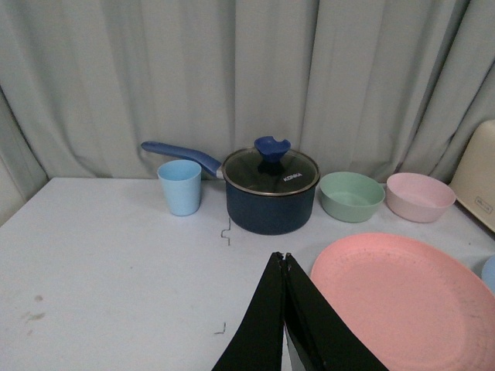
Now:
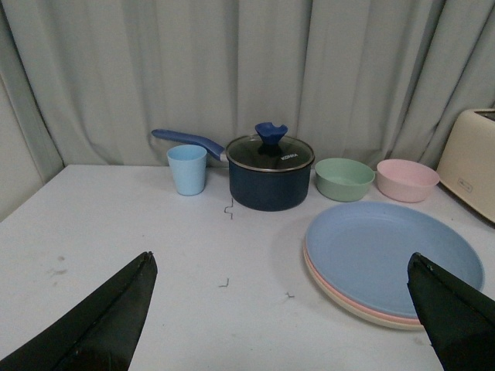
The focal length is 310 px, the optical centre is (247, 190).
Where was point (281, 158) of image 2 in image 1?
[284, 179]
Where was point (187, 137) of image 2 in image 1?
[180, 151]
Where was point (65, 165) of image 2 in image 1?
[49, 178]
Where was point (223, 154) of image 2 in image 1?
[219, 171]
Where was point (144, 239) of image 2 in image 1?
[132, 272]
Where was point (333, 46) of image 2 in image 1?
[342, 53]
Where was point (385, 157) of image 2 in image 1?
[395, 169]
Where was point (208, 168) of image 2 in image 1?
[203, 182]
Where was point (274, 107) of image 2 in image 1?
[275, 118]
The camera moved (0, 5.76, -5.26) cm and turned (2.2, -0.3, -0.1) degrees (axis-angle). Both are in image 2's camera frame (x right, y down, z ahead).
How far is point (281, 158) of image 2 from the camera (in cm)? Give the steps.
Same point in image 1: (284, 179)
Lens distortion: small
Corrected for the turn = (284, 179) rotated by (-2.2, 0.3, 0.1) degrees = (286, 191)
Disparity in y = 191 − 158 = 33 px
Pixels from centre = 191 − 190 = 1 px
Depth = (focal length × move down − pixels from centre × move ahead) ÷ disparity = (310 × 5.76 − 1 × (-5.26)) ÷ 33 = (1785.6 − (-5.26)) ÷ 33 = 1790.86 ÷ 33 = 54.3 cm
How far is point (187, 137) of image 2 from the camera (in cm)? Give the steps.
Same point in image 1: (180, 151)
Lens distortion: small
Corrected for the turn = (180, 151) rotated by (-2.2, 0.3, 0.1) degrees = (182, 163)
Disparity in y = 163 − 137 = 26 px
Pixels from centre = 163 − 190 = -27 px
Depth = (focal length × move down − pixels from centre × move ahead) ÷ disparity = (310 × 5.76 − (-27) × (-5.26)) ÷ 26 = (1785.6 − 142.02) ÷ 26 = 1643.58 ÷ 26 = 63.2 cm
